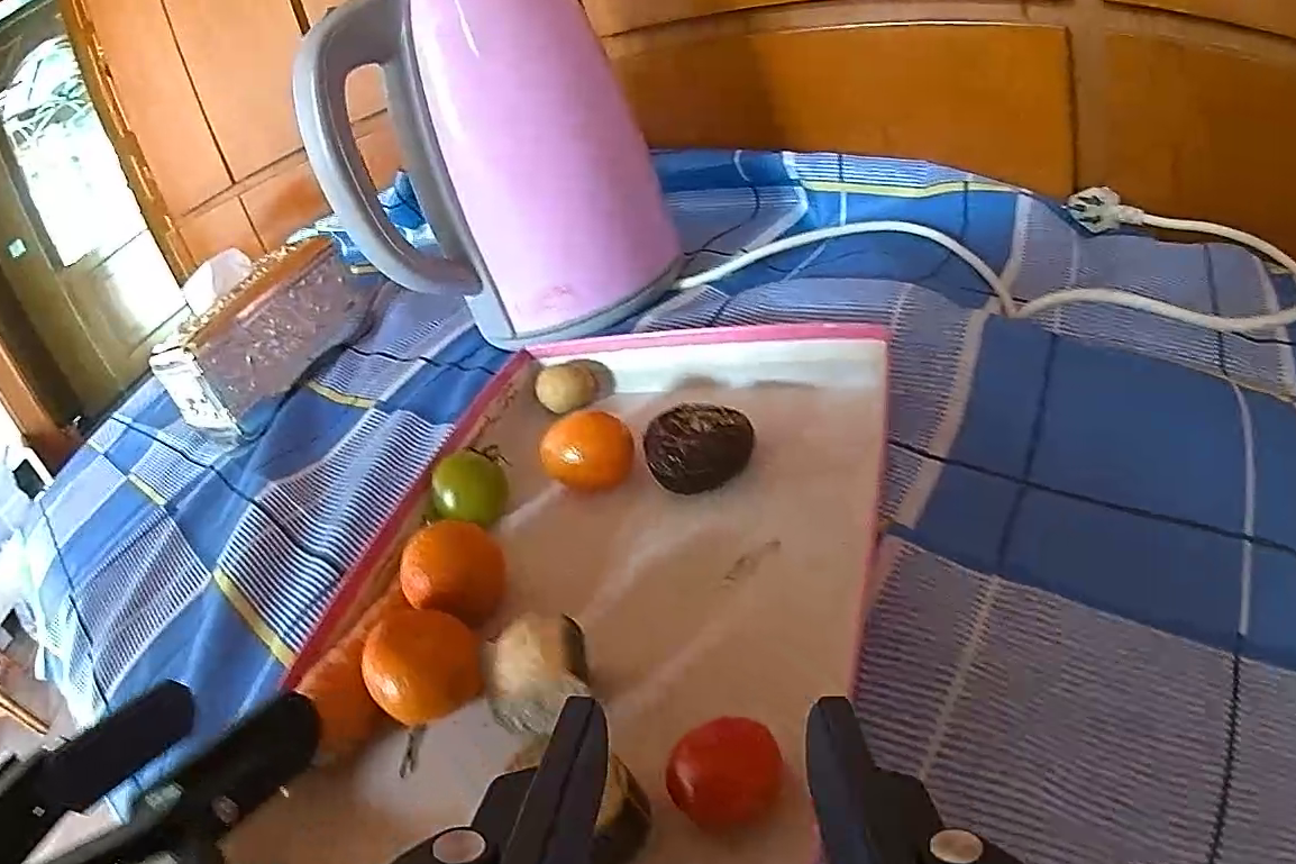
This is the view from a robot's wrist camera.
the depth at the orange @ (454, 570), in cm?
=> 22.8
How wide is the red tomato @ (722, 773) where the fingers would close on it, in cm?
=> 3.0
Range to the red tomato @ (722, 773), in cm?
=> 16.6
